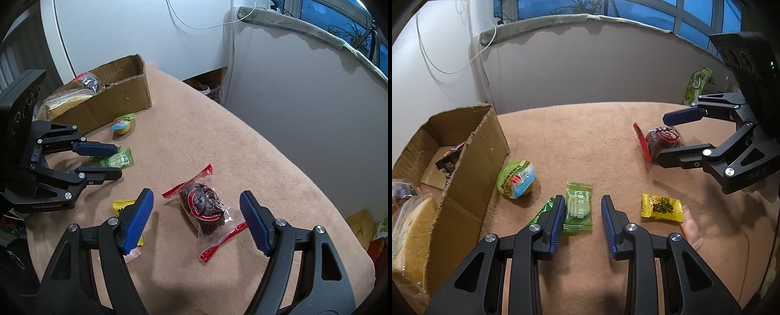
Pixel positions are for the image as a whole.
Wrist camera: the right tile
Operator: If you stretched a string from the spot at pixel (636, 190) straight to the tan tabletop @ (586, 136), how long would it be? A rough figure will do.
Robot: 9 cm
Operator: Do you think the tan tabletop @ (586, 136) or the spot at pixel (650, 207) is closer to the camera?
Robot: The spot at pixel (650, 207)
Operator: Calculate the distance from the spot at pixel (682, 180) to the spot at pixel (677, 115). A rough figure will do.
Robot: 8 cm
Operator: The spot at pixel (682, 180) is how far from the camera? A rough figure will do.
Robot: 15 cm
Operator: What's the camera depth reading for the spot at pixel (636, 190)? A rough figure will do.
Robot: 14 cm
Operator: How far back is the spot at pixel (622, 206) relative to the spot at pixel (644, 244), as seen by the camera? A rough figure will do.
Robot: 7 cm
Operator: I want to know how far the spot at pixel (677, 115) is from the camera. A rough figure will do.
Robot: 16 cm
